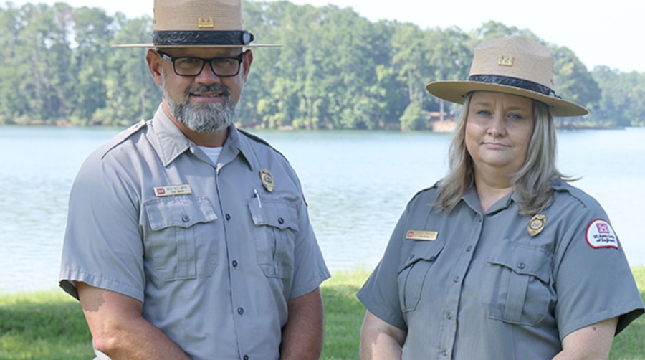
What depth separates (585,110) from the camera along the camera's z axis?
9.87 feet

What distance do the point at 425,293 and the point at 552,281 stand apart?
402 mm

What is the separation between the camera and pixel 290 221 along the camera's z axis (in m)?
3.02

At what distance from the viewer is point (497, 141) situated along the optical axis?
273cm

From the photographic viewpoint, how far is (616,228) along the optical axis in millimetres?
21799

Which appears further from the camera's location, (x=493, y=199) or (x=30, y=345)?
(x=30, y=345)

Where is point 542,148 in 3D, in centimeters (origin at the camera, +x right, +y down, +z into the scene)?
(70, -10, 274)

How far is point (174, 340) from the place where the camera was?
2724 mm

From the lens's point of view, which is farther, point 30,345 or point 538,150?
point 30,345

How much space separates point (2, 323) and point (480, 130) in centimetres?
632

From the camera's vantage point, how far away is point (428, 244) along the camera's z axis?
2.83 metres

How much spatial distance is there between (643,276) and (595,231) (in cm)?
858

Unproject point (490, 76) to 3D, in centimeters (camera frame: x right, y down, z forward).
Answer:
(53, -33, 275)

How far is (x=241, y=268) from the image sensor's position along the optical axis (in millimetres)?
2837

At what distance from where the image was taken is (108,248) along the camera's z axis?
264 cm

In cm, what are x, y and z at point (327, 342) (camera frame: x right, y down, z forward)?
(4, 128, 679)

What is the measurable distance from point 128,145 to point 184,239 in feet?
1.26

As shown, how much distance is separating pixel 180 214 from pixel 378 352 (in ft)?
2.64

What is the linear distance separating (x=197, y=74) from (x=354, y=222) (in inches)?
766

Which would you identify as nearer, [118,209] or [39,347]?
[118,209]

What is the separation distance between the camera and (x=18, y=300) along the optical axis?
32.9ft
